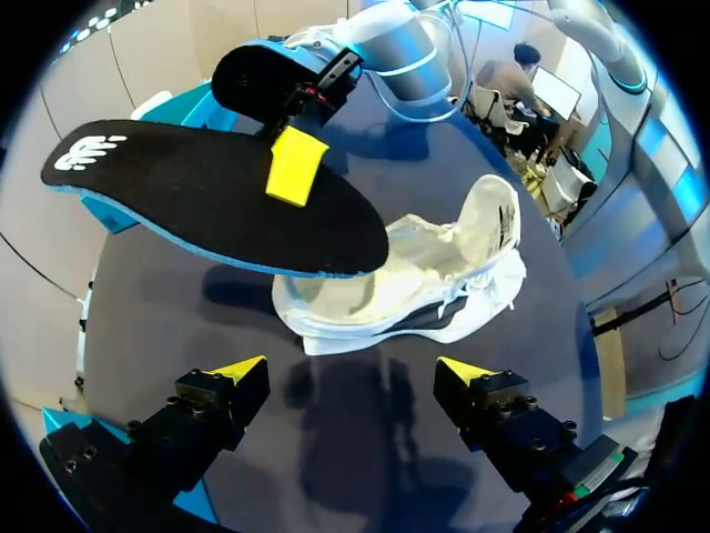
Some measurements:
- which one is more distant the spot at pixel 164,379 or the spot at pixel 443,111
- The spot at pixel 443,111
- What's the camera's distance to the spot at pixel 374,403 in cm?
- 22.1 centimetres
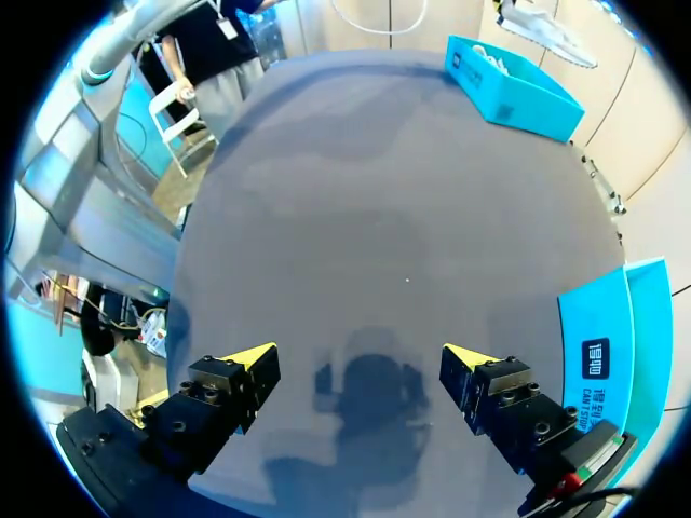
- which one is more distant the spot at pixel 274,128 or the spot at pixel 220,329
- The spot at pixel 274,128
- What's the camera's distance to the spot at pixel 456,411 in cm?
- 22.1 centimetres
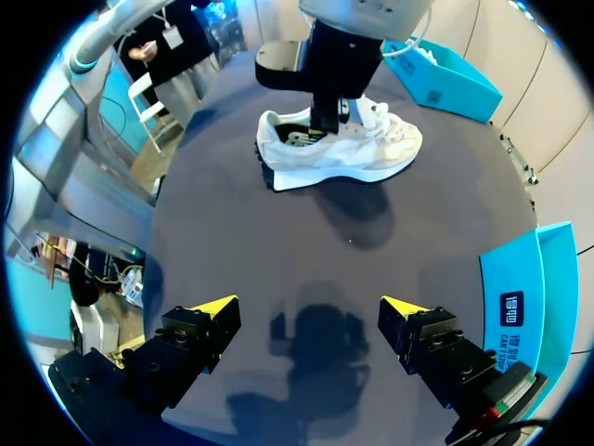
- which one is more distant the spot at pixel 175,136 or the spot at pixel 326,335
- The spot at pixel 175,136
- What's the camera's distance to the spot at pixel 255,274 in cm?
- 27.5 centimetres
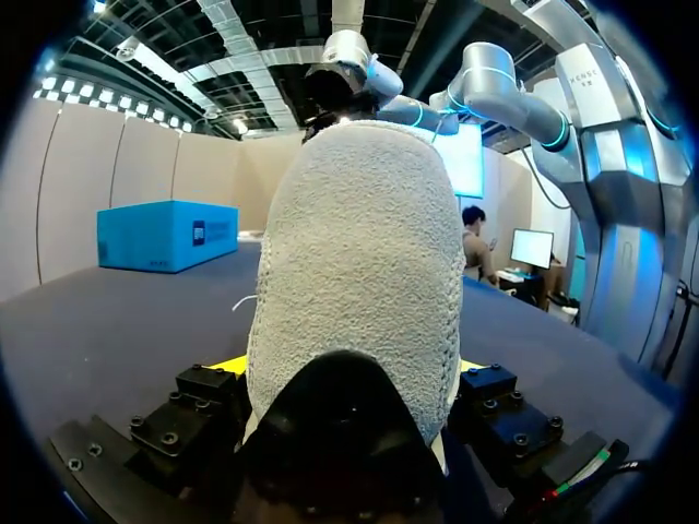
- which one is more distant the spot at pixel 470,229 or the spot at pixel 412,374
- The spot at pixel 470,229
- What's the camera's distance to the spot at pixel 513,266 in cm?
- 220.9 centimetres
